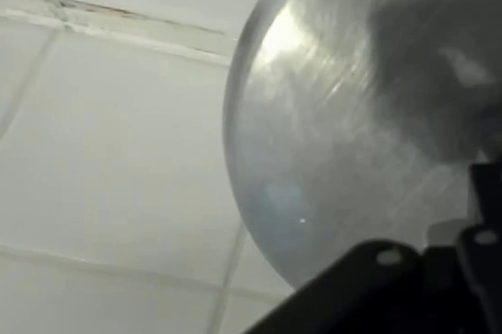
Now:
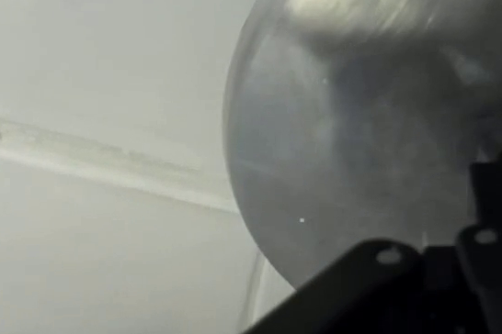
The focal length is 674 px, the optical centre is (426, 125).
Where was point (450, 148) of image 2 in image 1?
moved
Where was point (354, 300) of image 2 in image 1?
on the gripper
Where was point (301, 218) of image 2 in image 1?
moved
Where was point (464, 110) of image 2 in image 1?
moved
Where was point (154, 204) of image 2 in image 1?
hidden
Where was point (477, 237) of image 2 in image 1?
on the gripper
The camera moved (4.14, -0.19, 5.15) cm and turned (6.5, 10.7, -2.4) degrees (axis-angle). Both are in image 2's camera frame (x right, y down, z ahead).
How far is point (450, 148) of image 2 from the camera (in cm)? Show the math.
In image 1: it moved, so can't triangulate
Depth ~ 17.8 cm
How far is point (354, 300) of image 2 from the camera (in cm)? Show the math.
In image 1: it moves with the camera, so can't triangulate
Depth ~ 10.7 cm
